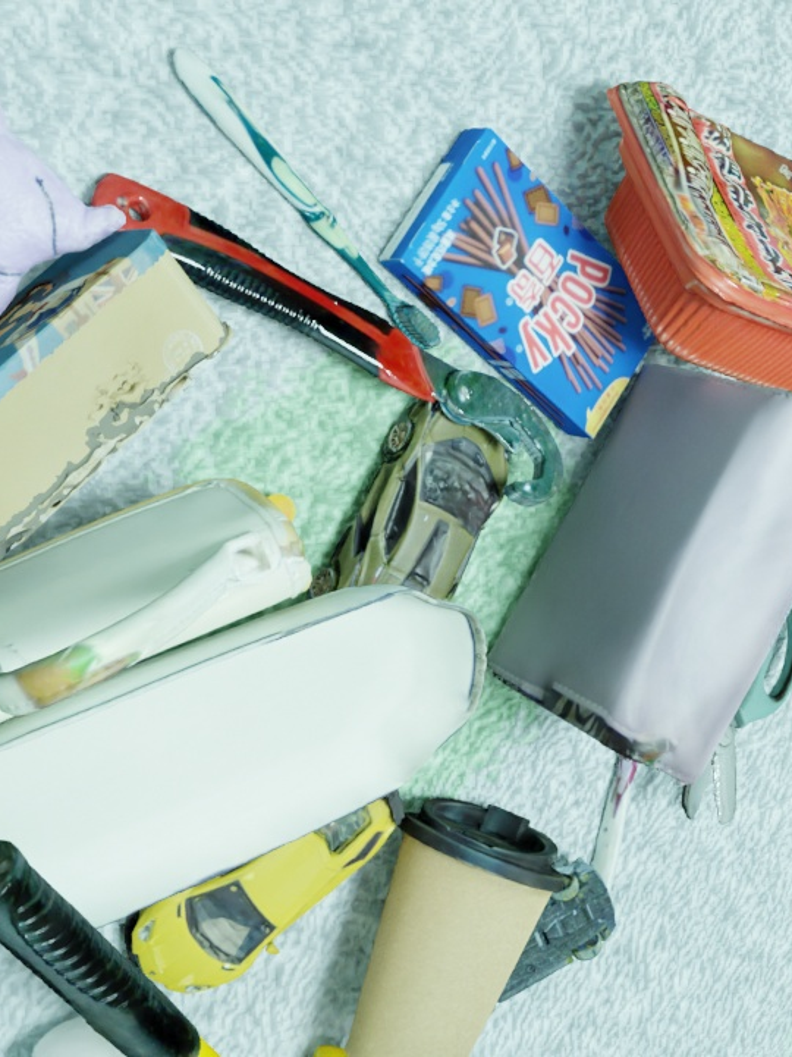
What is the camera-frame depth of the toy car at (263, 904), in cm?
67.9
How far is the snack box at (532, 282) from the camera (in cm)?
70.9
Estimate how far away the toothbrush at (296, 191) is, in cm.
64.4
